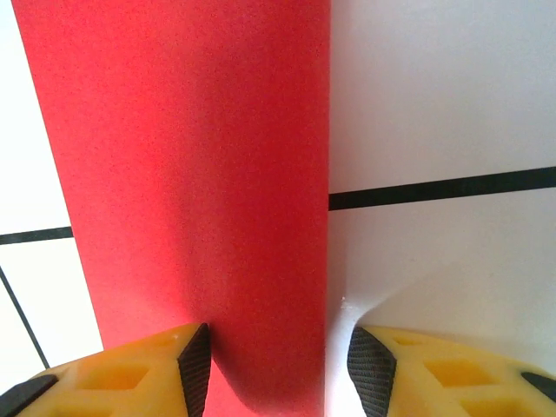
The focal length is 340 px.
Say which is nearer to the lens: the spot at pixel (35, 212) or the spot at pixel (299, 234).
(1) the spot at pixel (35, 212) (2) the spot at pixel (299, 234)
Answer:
2
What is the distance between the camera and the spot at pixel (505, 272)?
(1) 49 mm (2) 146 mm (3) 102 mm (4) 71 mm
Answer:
4
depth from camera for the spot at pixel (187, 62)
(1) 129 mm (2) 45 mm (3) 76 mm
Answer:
3
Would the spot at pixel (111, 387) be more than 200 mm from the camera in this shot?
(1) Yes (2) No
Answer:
2
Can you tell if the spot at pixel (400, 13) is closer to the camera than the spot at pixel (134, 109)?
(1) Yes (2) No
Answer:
1
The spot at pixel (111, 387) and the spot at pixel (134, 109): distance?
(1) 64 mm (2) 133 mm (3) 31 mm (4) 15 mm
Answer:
1
